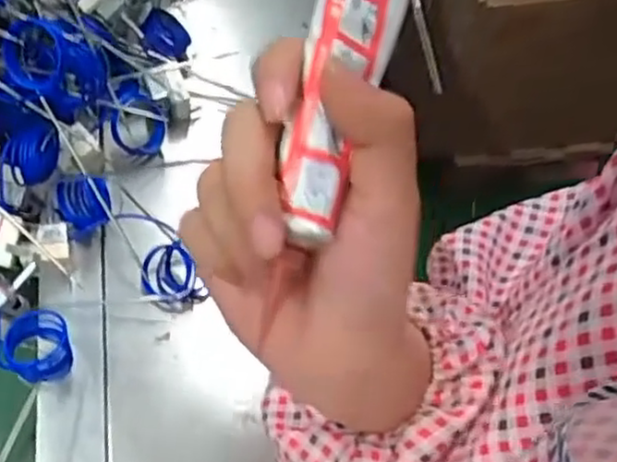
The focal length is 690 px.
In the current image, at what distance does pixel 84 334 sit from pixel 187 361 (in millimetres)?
77

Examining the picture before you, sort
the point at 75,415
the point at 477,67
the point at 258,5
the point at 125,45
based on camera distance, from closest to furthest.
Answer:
the point at 75,415 < the point at 125,45 < the point at 258,5 < the point at 477,67

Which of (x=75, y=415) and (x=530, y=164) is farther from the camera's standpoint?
(x=530, y=164)

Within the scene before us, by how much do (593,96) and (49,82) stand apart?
100.3 centimetres

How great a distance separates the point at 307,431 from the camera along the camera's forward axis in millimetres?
312

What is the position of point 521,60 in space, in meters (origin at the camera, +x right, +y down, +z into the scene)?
(0.311, -0.248, 1.141)

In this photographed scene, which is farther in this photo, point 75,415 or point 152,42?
point 152,42

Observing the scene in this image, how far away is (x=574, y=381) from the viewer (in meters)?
0.25

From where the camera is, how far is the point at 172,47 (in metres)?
0.57

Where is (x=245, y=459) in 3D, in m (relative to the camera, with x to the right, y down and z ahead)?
(-0.045, 0.162, 0.474)

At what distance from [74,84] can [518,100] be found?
0.89m

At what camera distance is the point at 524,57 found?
3.732 feet

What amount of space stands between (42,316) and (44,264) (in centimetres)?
4.7

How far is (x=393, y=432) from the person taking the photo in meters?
0.31

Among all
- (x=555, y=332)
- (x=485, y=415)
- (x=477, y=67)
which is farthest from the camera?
(x=477, y=67)

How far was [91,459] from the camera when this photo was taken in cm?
44.0

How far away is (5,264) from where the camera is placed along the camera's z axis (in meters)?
0.46

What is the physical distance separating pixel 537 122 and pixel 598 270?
42.28 inches

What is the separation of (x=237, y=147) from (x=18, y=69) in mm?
297

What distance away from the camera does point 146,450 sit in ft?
1.50

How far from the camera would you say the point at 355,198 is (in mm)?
232

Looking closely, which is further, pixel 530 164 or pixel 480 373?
pixel 530 164

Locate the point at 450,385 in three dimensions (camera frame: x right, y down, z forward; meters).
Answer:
(0.060, 0.067, 0.301)
